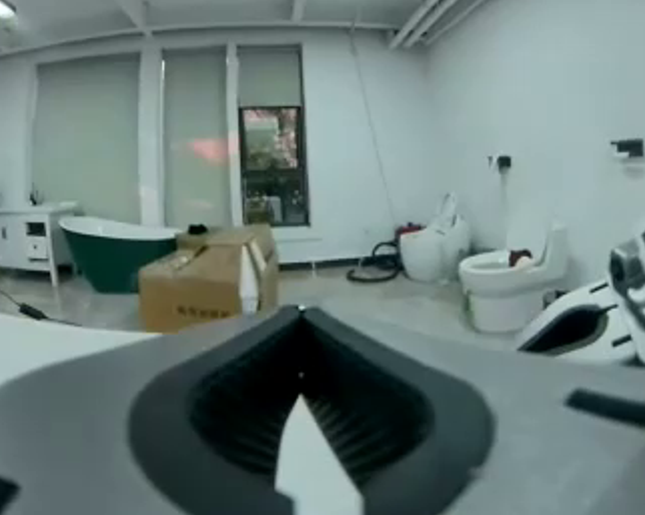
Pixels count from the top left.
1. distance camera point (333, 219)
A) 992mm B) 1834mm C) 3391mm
C
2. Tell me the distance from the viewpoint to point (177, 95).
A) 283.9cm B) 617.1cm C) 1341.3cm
A
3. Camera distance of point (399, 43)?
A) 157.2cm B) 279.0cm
B
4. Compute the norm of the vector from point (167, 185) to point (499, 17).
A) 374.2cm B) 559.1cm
A
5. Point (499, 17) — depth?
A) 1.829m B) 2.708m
A
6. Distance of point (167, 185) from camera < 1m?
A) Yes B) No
B
